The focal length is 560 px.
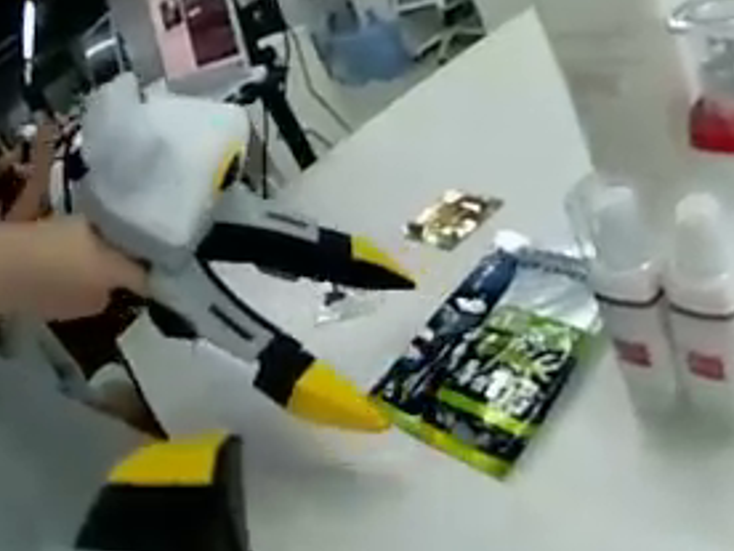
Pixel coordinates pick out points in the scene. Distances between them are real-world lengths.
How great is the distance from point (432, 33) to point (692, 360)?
3.662 meters

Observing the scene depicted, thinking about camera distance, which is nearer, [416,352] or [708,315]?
[708,315]

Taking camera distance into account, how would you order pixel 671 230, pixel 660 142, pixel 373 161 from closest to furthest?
pixel 671 230
pixel 660 142
pixel 373 161

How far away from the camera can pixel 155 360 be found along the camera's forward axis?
0.514 m

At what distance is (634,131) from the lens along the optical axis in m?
0.193

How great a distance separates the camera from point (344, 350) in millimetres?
385

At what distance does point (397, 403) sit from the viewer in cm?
31.9

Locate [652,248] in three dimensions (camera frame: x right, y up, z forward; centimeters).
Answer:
(9.4, 0.7, 16.7)

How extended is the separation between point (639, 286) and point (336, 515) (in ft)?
0.652

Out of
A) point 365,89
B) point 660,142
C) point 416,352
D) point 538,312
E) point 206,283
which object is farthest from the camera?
point 365,89

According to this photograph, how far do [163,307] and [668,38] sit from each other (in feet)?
0.838

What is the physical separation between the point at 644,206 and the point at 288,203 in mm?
518

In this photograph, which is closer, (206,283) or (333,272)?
(206,283)

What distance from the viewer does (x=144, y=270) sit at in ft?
0.874

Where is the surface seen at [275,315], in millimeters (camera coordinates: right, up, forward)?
(-78, -34, 467)

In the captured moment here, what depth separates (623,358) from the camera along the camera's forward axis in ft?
0.675

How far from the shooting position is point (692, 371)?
0.181m

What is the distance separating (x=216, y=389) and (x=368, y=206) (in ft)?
0.752

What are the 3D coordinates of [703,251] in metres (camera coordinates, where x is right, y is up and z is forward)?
(0.102, 0.005, 0.149)

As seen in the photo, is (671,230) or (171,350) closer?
(671,230)

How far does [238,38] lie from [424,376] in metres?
0.502

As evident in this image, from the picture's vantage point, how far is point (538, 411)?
0.261 m

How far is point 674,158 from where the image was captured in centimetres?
18.3
